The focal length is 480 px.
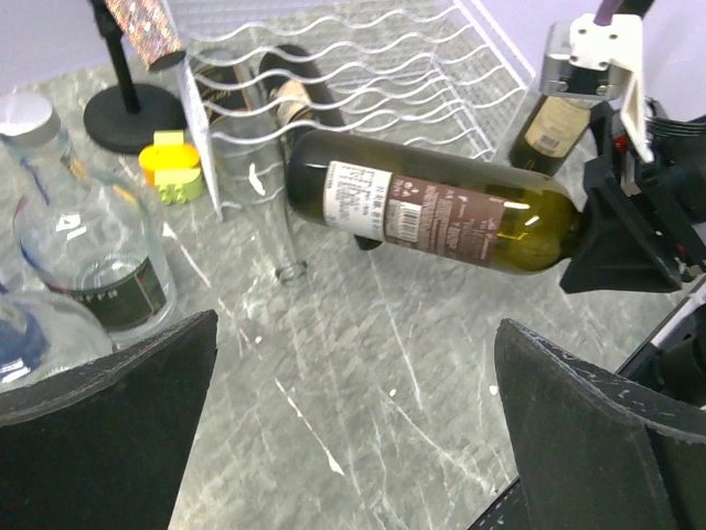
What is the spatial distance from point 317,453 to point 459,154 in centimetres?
43.6

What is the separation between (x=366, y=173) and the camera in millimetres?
331

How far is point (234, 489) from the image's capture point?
0.405 metres

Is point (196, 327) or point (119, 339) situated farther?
point (119, 339)

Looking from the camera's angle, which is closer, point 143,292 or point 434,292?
point 143,292

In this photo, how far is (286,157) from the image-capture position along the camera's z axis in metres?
0.559

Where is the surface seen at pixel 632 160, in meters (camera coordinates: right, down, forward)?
(0.148, -0.055, 0.243)

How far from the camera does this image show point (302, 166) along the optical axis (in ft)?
1.132

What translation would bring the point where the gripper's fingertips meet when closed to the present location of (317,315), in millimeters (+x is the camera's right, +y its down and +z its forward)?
(-38, 34, 351)

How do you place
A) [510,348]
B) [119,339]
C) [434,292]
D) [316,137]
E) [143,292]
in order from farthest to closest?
[434,292] → [119,339] → [143,292] → [316,137] → [510,348]

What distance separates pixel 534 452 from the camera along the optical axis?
0.364 ft

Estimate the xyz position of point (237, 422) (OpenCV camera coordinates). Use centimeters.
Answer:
(-10.4, 14.2, 43.4)

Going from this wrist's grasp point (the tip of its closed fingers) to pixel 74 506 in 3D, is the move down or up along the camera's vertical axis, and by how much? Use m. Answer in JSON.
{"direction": "down", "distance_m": 0.021}

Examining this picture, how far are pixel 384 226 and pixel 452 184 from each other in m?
0.056

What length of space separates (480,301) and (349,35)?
0.489 m

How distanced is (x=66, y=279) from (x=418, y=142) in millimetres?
462

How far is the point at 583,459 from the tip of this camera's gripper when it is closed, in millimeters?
78

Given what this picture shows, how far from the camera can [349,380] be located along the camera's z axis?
1.536 feet

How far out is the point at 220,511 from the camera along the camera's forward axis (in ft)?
1.296

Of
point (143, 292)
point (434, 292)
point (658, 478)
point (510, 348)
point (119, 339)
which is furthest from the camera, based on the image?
point (434, 292)

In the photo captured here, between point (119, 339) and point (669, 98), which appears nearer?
point (119, 339)

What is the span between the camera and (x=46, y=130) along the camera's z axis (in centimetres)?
28.0

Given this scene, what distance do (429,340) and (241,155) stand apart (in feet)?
0.907

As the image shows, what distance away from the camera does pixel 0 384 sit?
280 millimetres

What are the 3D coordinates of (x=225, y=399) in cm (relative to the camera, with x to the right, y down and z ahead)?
(-11.7, 12.4, 44.3)

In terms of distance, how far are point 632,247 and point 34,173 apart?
37.0 centimetres

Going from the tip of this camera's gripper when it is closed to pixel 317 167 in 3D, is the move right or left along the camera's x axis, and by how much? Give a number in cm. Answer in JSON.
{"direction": "left", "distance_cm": 2.6}
